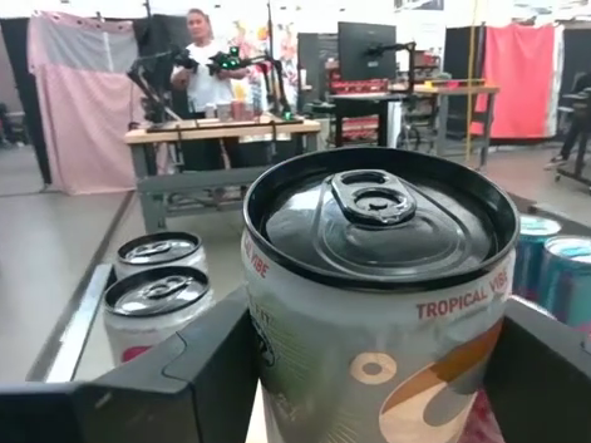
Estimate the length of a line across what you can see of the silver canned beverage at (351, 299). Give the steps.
Physical size ≈ 4.8 cm
Opposite edges: (250, 299), (506, 299)
Apparent size = 506 - 250 = 256 px
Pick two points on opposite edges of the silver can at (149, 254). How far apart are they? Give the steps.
Physical size ≈ 5.3 cm
Opposite edges: (117, 257), (203, 250)
Apparent size = √((203 - 117)² + (257 - 250)²) = 86 px
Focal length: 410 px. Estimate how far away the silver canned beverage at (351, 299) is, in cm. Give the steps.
Distance = focal length × physical size / apparent size = 410 × 4.8 / 256 = 7.7 cm
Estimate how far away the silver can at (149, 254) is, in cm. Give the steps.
Distance = focal length × physical size / apparent size = 410 × 5.3 / 86 = 25.3 cm
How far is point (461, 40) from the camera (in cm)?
485.2
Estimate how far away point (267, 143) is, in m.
2.981
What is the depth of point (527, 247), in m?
0.336
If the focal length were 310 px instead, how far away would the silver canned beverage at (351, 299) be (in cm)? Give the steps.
Distance = focal length × physical size / apparent size = 310 × 4.8 / 256 = 5.8 cm
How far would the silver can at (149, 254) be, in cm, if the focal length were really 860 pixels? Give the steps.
Distance = focal length × physical size / apparent size = 860 × 5.3 / 86 = 53.0 cm
